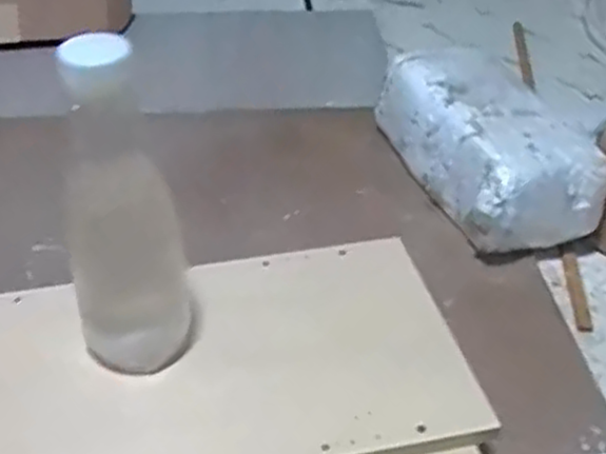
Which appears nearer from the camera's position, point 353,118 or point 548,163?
point 548,163

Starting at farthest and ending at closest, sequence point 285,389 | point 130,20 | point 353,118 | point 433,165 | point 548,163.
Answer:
point 130,20 → point 353,118 → point 433,165 → point 548,163 → point 285,389

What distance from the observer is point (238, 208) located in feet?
2.507

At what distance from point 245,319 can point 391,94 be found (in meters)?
0.360

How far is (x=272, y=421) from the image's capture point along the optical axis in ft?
1.915

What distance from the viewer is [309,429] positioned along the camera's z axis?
1.929 feet

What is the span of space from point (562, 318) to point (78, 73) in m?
0.479

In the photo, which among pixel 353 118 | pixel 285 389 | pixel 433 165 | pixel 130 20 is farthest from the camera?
pixel 130 20

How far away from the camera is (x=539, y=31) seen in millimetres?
1170

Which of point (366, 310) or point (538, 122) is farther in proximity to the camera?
point (538, 122)

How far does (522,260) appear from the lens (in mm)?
765

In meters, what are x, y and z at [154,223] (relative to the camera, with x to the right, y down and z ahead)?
(-0.096, -0.002, 0.510)

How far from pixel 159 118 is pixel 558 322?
50.9cm

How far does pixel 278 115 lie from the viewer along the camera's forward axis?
3.064 ft

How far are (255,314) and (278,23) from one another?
64.2 centimetres

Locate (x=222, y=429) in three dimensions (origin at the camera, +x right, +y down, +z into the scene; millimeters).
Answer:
(-58, 146, 571)

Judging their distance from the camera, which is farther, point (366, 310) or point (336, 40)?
point (336, 40)

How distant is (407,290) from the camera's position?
647 millimetres

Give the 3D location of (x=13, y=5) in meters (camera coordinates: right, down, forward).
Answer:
(-0.376, -0.287, 1.018)

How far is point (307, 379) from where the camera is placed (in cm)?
60.5

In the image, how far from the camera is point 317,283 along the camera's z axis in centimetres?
64.3

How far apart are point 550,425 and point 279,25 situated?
73.0cm

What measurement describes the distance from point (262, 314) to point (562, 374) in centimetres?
24.8
